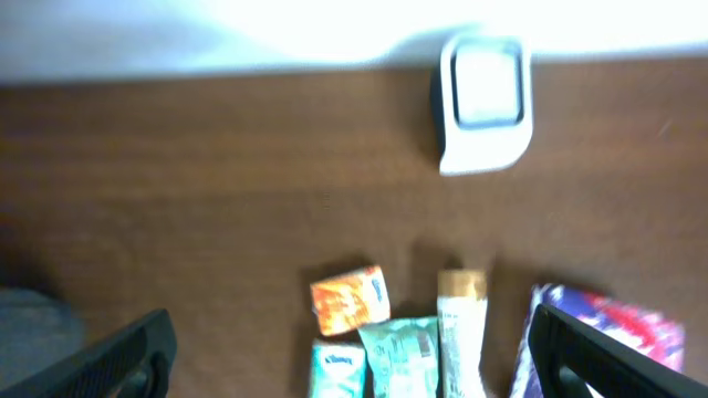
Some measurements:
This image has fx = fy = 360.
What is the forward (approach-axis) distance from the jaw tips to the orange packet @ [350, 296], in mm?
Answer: About 213 millimetres
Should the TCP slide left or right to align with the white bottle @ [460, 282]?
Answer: Right
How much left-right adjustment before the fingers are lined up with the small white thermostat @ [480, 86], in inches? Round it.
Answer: Right by 5 inches
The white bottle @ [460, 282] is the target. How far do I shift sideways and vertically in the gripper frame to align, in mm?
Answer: Right by 103 millimetres; down by 155 millimetres
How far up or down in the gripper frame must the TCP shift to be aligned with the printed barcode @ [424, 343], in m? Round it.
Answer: Down by 0.21 metres
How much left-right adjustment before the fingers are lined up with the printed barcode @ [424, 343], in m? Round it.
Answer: Right by 0.07 metres
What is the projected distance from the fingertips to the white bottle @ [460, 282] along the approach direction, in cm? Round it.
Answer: About 21 centimetres
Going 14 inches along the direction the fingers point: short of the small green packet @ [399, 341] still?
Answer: No
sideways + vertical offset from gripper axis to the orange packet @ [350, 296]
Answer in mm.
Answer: Left by 6 millimetres; down by 177 millimetres
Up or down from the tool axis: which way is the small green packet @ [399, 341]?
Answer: Down
